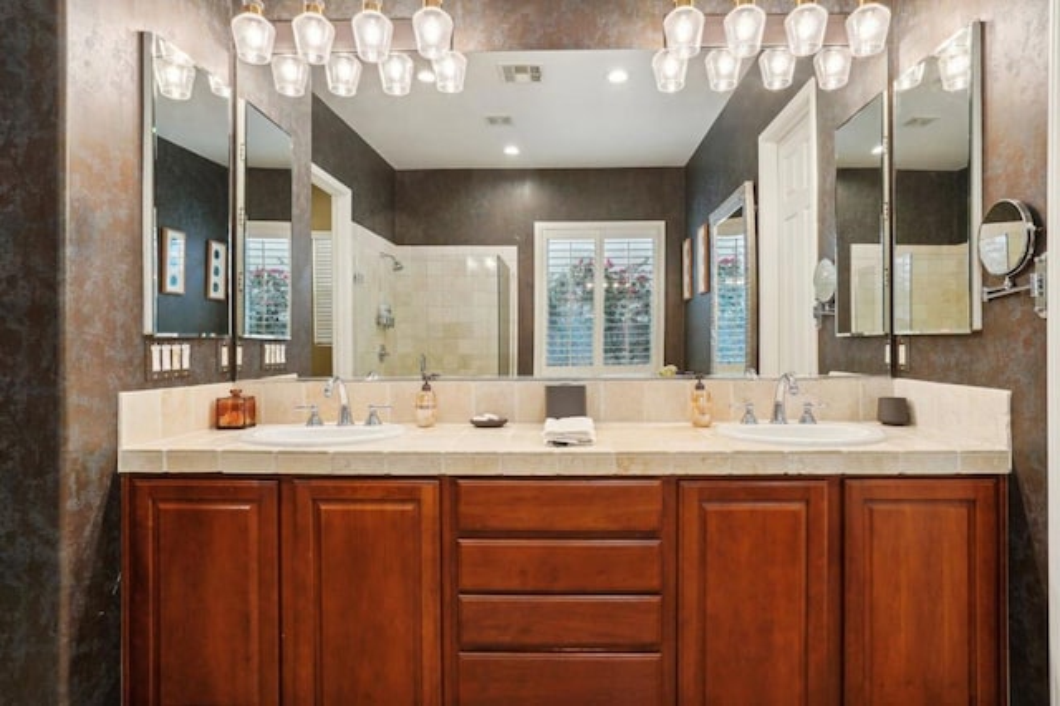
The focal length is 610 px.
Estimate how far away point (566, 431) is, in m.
1.796
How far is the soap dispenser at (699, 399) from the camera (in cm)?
217.6
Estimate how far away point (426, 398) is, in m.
2.188
